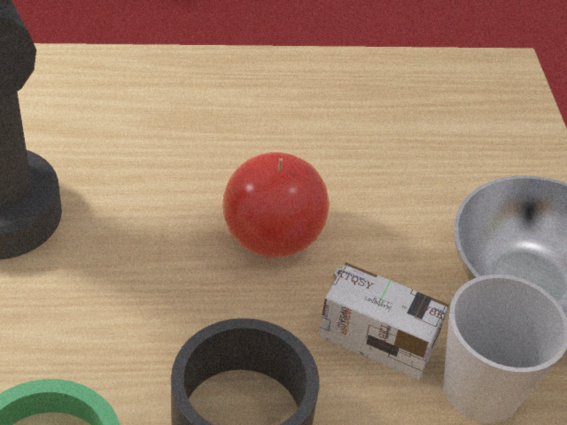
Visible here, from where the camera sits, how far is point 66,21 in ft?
6.99

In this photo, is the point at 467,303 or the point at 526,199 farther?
the point at 526,199

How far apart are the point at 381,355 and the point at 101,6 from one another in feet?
5.47

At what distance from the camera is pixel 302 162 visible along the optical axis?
714mm

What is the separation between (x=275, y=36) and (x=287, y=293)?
1.50 meters

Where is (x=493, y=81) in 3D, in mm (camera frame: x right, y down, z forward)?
(192, -120, 902)

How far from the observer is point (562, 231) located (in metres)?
0.76

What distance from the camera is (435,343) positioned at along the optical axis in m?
0.69

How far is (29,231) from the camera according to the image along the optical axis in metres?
0.70

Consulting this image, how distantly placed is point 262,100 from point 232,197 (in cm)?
18.0

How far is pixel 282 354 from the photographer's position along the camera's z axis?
0.64 metres

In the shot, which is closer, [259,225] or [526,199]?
[259,225]

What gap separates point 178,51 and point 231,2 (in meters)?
1.37

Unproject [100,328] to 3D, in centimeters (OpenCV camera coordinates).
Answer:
(-12.7, 8.1, 68.2)

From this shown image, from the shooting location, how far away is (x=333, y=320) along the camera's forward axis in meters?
0.67

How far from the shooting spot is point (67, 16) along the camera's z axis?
2142 mm

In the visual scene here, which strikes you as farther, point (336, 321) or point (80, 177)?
point (80, 177)
